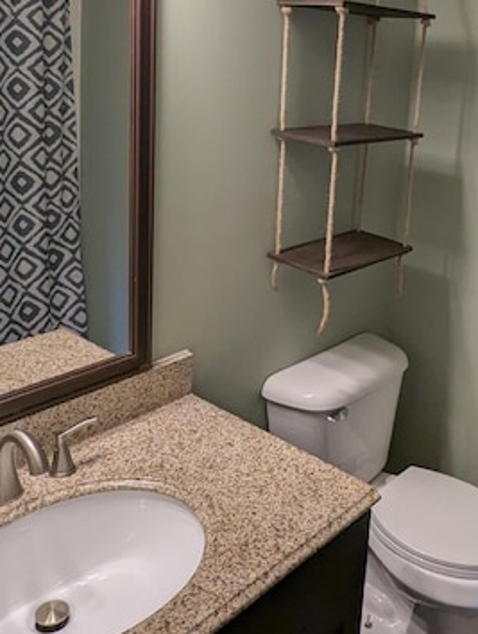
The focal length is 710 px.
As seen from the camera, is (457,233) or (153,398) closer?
(153,398)

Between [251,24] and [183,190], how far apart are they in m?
0.40

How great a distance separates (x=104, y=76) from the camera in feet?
4.31

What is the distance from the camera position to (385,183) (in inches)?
80.1

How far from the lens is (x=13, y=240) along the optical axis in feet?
4.35

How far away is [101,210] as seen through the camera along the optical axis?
4.62 feet

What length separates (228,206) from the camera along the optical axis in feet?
5.34

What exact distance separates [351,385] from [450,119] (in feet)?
2.64

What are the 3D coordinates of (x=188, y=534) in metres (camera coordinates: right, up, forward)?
(-0.07, -0.36, 1.31)

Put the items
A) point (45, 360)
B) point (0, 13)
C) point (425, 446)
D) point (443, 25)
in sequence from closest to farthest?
point (0, 13)
point (45, 360)
point (443, 25)
point (425, 446)

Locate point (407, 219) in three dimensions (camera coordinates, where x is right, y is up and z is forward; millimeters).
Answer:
(502, 292, 2057)

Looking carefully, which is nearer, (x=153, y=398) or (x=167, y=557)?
(x=167, y=557)

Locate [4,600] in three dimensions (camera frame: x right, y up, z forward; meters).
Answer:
(-0.35, -0.43, 1.27)

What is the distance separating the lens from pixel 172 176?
4.91 ft

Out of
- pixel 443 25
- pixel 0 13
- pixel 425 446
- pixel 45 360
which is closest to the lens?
pixel 0 13

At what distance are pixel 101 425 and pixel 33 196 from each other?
0.48 meters

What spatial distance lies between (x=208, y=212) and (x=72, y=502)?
63cm

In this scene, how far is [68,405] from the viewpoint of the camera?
57.3 inches

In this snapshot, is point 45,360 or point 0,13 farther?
point 45,360

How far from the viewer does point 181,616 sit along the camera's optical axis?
109 cm

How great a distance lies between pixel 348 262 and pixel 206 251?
37cm

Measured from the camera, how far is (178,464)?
1.43 m

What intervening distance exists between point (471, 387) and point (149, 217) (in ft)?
3.88
